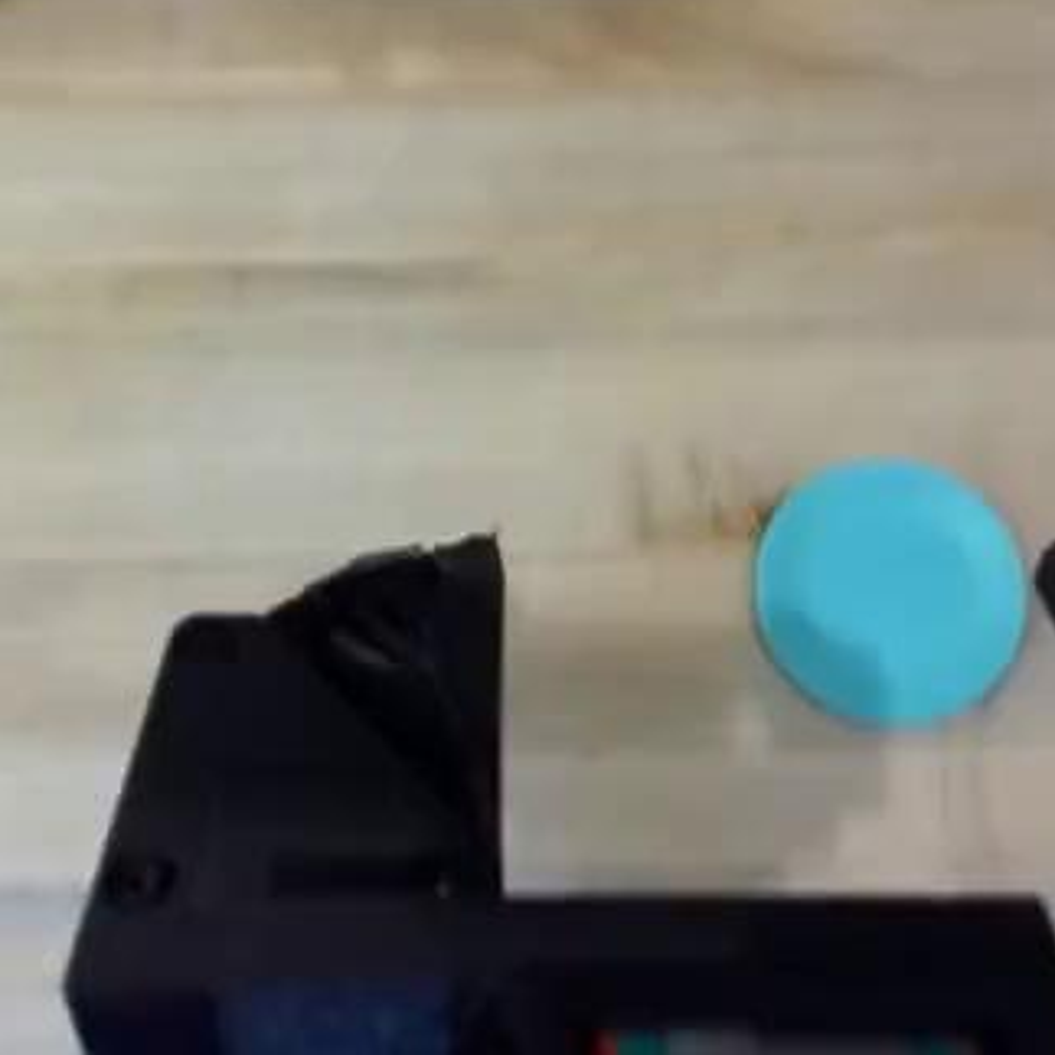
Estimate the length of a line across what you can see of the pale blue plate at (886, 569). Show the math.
Real span ~ 11.2 cm
Edge pixels: (891, 462), (891, 723)
Apparent span = 723 - 462 = 261 px
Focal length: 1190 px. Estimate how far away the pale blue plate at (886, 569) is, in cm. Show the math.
Distance = focal length * real span / apparent span = 1190 * 11.2 / 261 = 51.1 cm
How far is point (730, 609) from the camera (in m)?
0.518
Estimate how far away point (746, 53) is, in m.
0.573
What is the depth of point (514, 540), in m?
0.526
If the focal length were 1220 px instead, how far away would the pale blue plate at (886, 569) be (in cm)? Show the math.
Distance = focal length * real span / apparent span = 1220 * 11.2 / 261 = 52.4 cm
